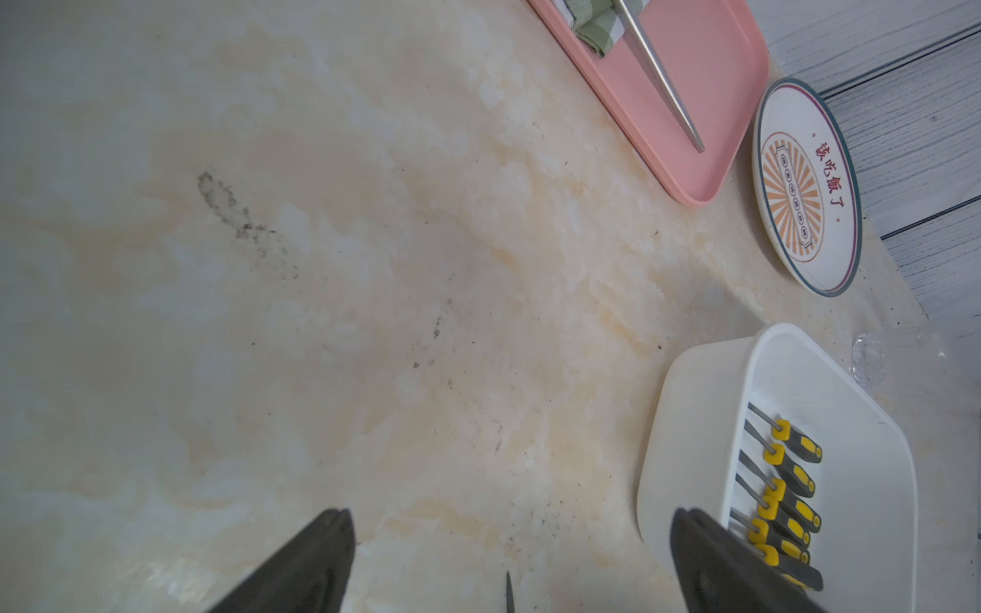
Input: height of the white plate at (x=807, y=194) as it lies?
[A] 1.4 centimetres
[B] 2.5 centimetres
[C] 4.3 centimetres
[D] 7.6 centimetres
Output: B
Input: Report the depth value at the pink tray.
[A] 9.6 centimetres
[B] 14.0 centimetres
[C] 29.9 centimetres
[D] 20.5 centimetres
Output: C
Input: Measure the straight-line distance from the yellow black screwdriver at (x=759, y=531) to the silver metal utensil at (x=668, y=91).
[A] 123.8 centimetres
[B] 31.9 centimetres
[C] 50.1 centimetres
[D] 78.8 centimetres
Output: B
